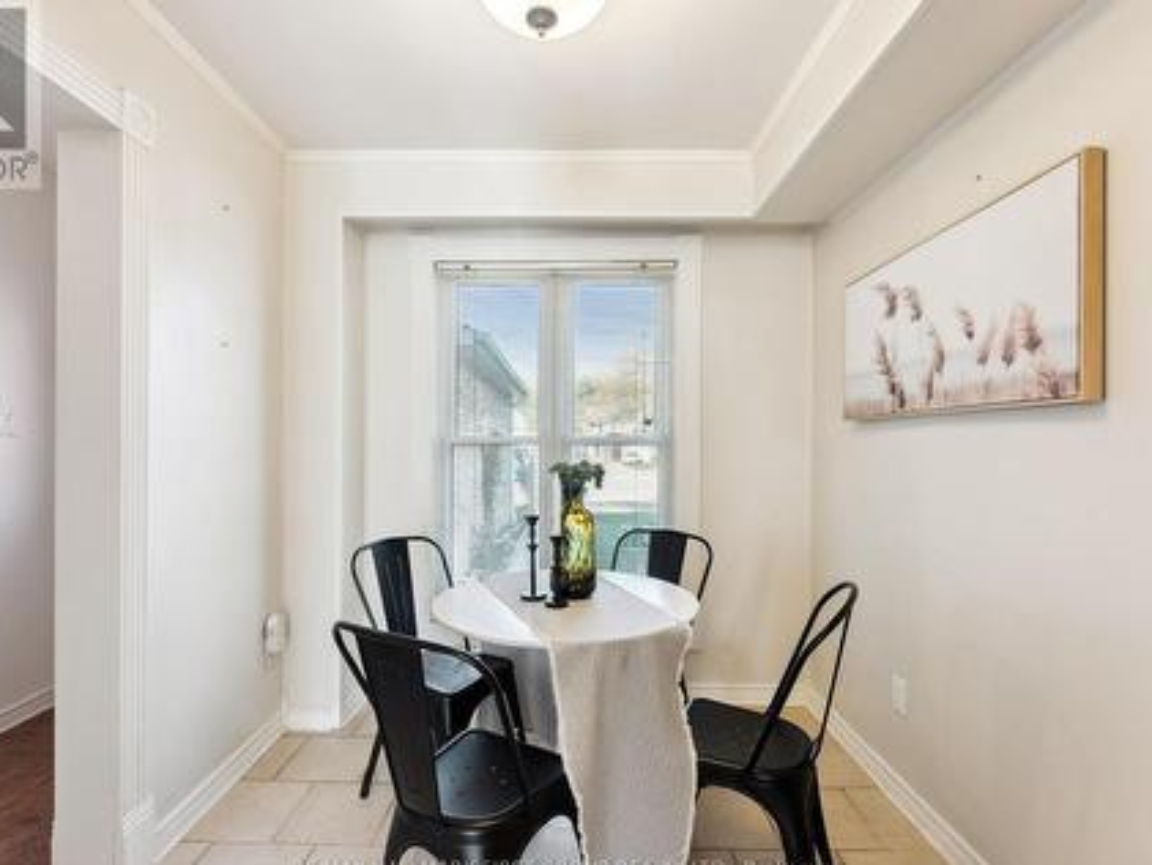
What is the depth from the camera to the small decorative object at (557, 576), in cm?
212.9
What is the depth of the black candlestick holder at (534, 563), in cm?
216.1
